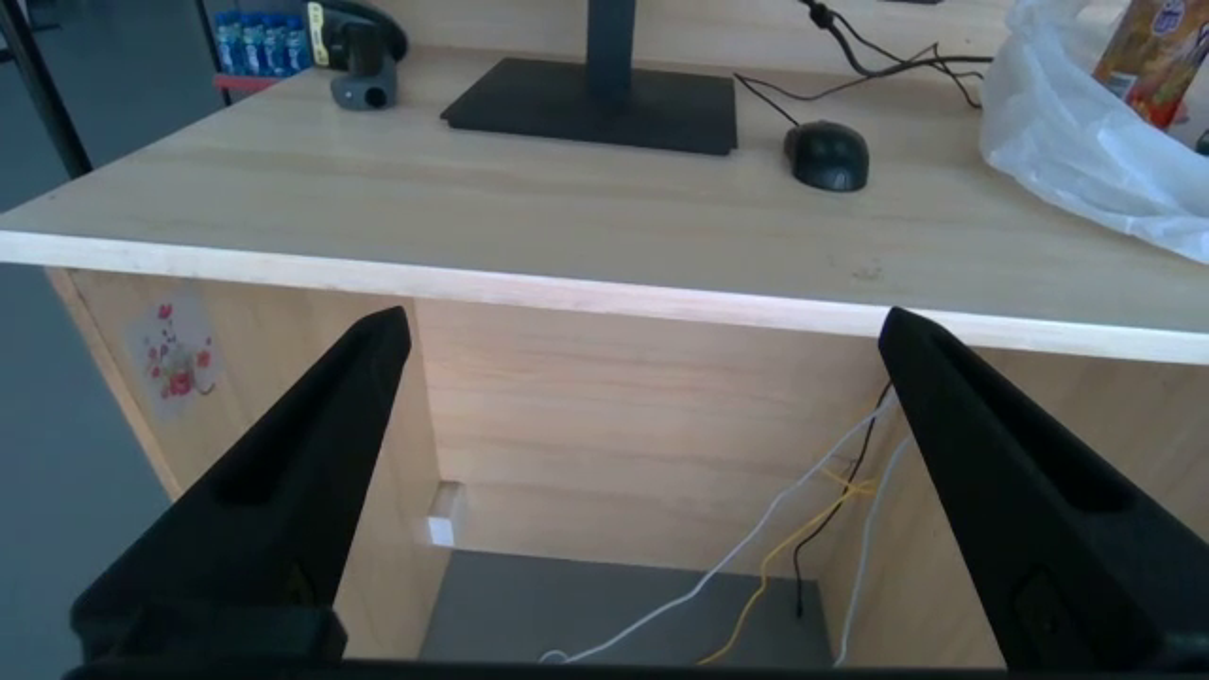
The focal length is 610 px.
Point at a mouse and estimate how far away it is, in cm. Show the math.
Position in the image: (824, 144)
Edge pixels: (786, 156), (868, 156)
Size in pixels = 868 − 786 = 82 px
Actual size ≈ 5.3 cm
Distance = focal length × actual size ÷ size in pixels = 610 × 5.3 ÷ 82 = 39.4 cm
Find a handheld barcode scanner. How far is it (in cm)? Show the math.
Position in the image: (359, 38)
Edge pixels: (314, 55), (405, 55)
Size in pixels = 405 − 314 = 91 px
Actual size ≈ 7.7 cm
Distance = focal length × actual size ÷ size in pixels = 610 × 7.7 ÷ 91 = 51.6 cm
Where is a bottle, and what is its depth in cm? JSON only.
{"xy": [254, 40], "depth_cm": 151.6}
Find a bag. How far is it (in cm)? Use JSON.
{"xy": [1102, 163], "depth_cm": 37.0}
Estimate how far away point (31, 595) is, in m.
1.157
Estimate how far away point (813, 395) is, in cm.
90.0
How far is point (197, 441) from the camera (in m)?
0.460
